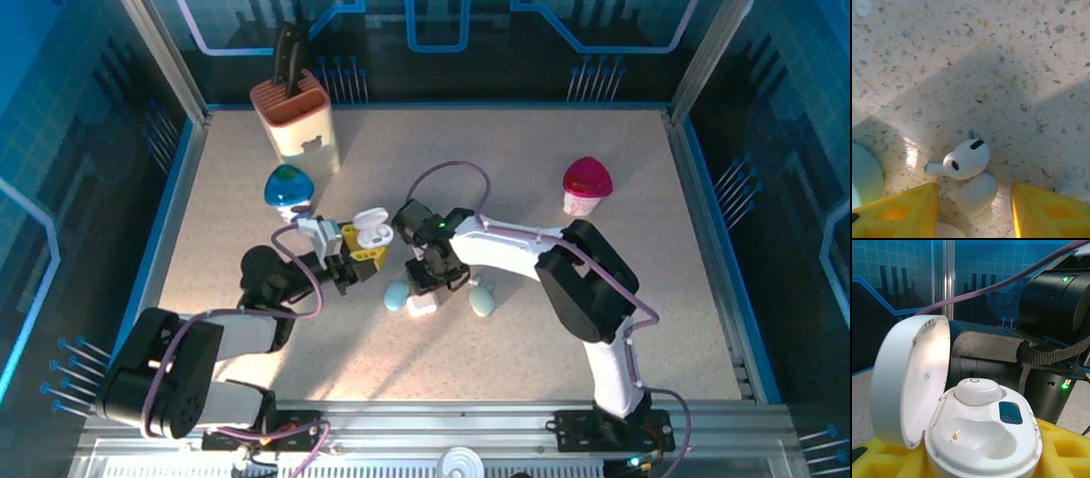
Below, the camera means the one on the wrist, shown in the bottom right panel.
The depth of pixel (1084, 265) is 14.8 centimeters.
The case @ (986, 438) has a depth from the camera of 6.4 centimeters.
The estimated distance from pixel (1040, 433) to pixel (977, 422) is 2.5 centimeters.
The distance of the case @ (986, 438) from pixel (1084, 265) is about 15.7 centimeters.
